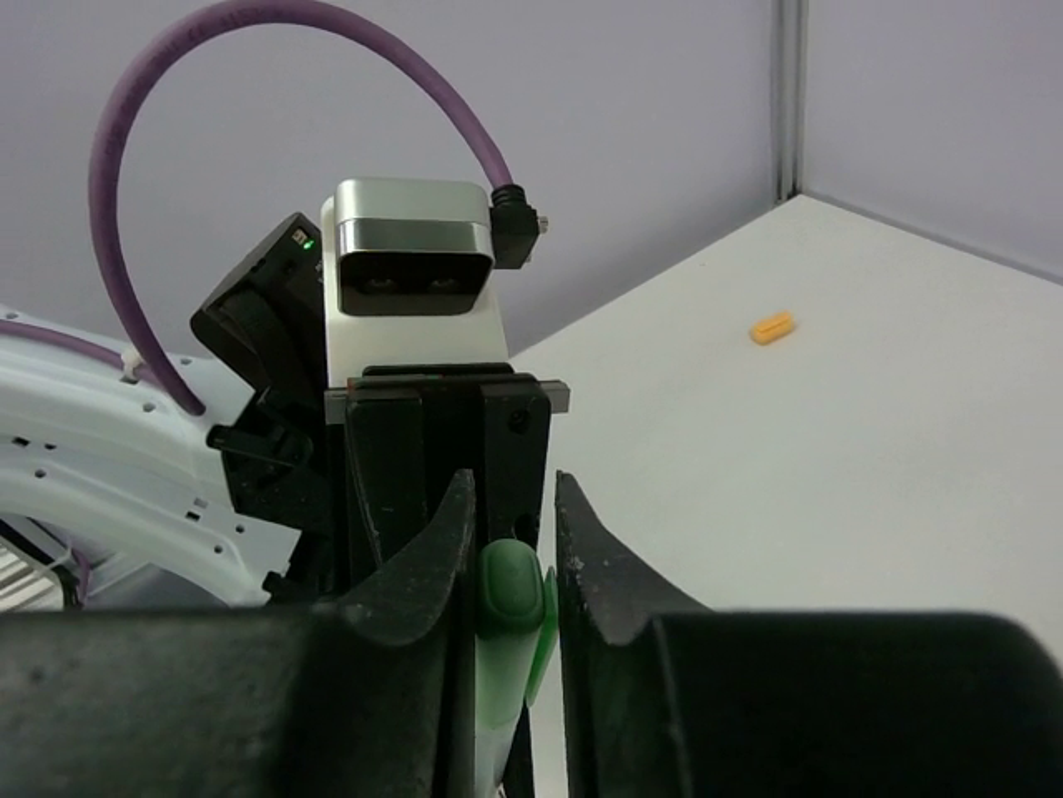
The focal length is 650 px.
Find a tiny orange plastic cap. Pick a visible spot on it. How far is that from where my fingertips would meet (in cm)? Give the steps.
Where the fingertips would meet: at (520, 491), depth ≈ 14.9 cm
Tiny orange plastic cap: at (776, 325), depth ≈ 69.1 cm
Ahead = object depth - fingertip depth = 69.1 - 14.9 = 54.2 cm
Right of the fingertips ≈ 26.6 cm
Down from the fingertips ≈ -10.1 cm
Distance = sqrt(ahead^2 + right^2 + down^2) = sqrt(54.2^2 + 26.6^2 + (-10.1)^2) = 61.2 cm
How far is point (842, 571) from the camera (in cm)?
49.1
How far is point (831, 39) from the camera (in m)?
0.76
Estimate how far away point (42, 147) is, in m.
0.52
